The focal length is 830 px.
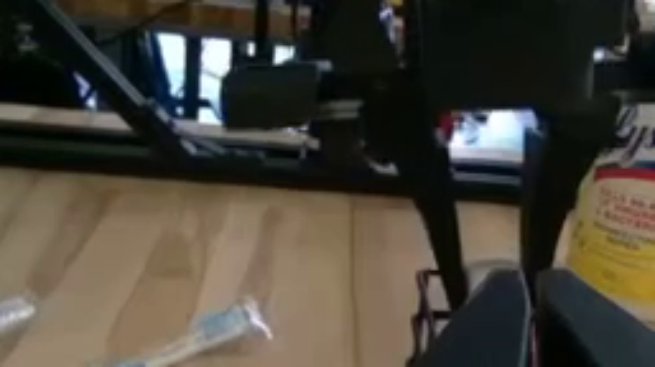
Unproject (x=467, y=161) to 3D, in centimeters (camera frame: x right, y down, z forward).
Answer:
(13.5, -2.1, 78.1)

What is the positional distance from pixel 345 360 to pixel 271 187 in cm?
28.2

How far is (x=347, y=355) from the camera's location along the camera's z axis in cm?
48.7

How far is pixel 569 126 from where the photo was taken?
28.8cm

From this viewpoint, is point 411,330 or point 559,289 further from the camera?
point 411,330

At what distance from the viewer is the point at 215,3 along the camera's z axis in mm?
1707

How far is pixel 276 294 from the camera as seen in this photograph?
55.7cm

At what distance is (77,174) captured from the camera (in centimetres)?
74.1

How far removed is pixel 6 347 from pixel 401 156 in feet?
0.894

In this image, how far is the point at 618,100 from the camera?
0.965ft

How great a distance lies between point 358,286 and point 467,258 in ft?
0.334

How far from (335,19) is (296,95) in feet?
0.104

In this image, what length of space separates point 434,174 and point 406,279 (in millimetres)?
276

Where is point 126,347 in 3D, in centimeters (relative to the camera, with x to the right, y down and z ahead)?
(-10.9, 9.1, 48.4)

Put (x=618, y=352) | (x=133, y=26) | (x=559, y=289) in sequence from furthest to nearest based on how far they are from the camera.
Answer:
1. (x=133, y=26)
2. (x=559, y=289)
3. (x=618, y=352)

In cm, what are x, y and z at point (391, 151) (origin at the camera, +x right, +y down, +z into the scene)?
(2.5, -1.2, 31.9)

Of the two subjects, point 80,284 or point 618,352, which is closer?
point 618,352

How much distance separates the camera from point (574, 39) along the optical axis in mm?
260

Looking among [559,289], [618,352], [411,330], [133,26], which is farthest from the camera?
[133,26]

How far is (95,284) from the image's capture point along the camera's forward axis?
0.555 m

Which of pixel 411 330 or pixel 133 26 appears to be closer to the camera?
pixel 411 330

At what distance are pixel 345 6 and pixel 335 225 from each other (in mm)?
376

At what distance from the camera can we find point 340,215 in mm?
694
